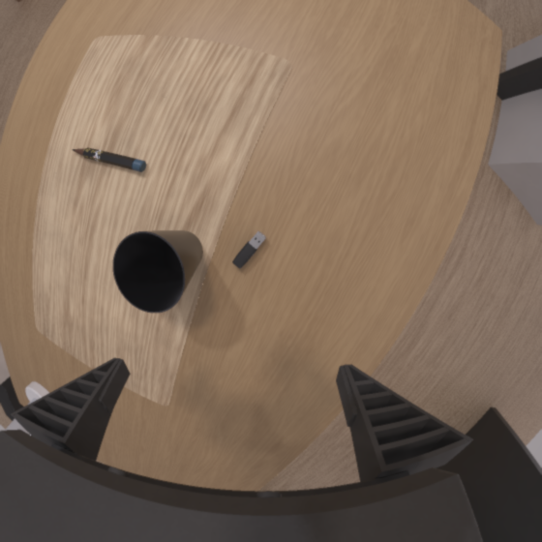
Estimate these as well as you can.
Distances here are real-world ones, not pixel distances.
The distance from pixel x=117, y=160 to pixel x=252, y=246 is 5.6 inches.
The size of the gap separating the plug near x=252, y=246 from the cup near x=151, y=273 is 1.0 inches.
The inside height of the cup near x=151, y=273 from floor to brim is 2.5 inches.
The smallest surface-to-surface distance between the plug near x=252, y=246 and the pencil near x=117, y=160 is 4.3 inches.
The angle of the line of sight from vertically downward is 17°.
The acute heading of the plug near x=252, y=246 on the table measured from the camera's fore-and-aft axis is 35°.
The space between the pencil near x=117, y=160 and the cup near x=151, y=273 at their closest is 2.4 inches.
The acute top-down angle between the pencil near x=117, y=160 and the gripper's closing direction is 21°.
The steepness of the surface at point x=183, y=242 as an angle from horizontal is 83°.
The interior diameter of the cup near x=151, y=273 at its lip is 2.0 inches.
